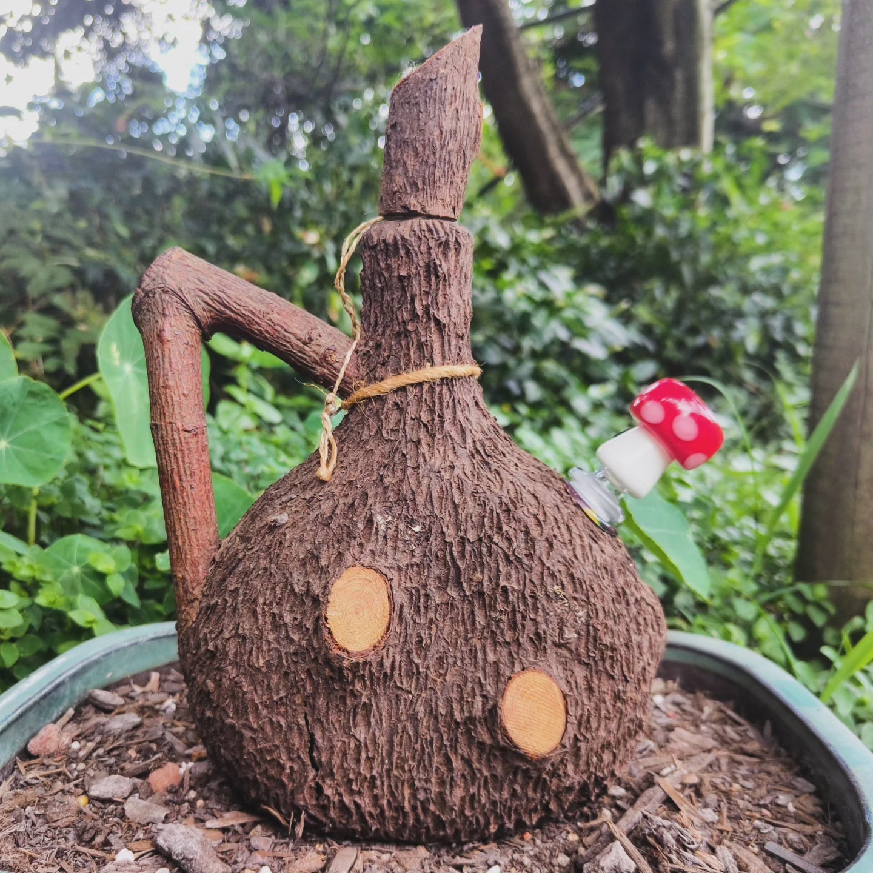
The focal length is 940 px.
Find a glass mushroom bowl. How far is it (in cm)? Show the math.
Location: (648, 450)
Endpoints: (583, 508), (702, 400)
Size in the image = sqrt((702 - 583)^2 + (508 - 400)^2) = 161 px
True size: about 6.1 cm
Depth = focal length * true size / size in the image = 940 * 6.1 / 161 = 35.6 cm
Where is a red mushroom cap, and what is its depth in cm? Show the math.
Location: (678, 422)
Endpoints: (645, 388), (712, 454)
Size in the image = sqrt((712 - 645)^2 + (454 - 388)^2) = 94 px
True size: about 3.5 cm
Depth = focal length * true size / size in the image = 940 * 3.5 / 94 = 35.0 cm
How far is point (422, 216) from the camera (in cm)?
36.1
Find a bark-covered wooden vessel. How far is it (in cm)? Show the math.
Location: (404, 543)
Endpoints: (397, 91), (446, 836)
Size in the image = sqrt((446 - 397)^2 + (836 - 91)^2) = 747 px
True size: about 27.7 cm
Depth = focal length * true size / size in the image = 940 * 27.7 / 747 = 34.9 cm
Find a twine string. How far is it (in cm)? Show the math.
Location: (378, 386)
Endpoints: (328, 480), (381, 216)
Size in the image = sqrt((381 - 328)^2 + (480 - 216)^2) = 269 px
True size: about 10.4 cm
Depth = focal length * true size / size in the image = 940 * 10.4 / 269 = 36.3 cm
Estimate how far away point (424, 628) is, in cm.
33.9
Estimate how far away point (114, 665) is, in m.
0.433
